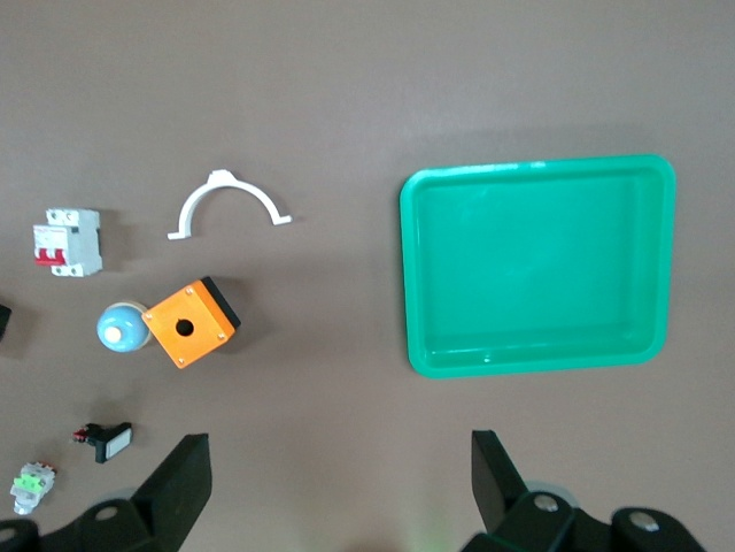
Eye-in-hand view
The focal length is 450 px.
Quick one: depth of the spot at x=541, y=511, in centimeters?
roughly 10.1 centimeters
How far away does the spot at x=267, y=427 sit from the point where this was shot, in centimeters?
roughly 61.0 centimeters
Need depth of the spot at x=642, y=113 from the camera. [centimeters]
roughly 53.6 centimeters
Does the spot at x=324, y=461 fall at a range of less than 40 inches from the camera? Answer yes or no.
yes
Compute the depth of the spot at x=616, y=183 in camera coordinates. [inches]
roughly 21.7 inches
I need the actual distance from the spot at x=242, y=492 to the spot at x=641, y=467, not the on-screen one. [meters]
roughly 0.571 meters
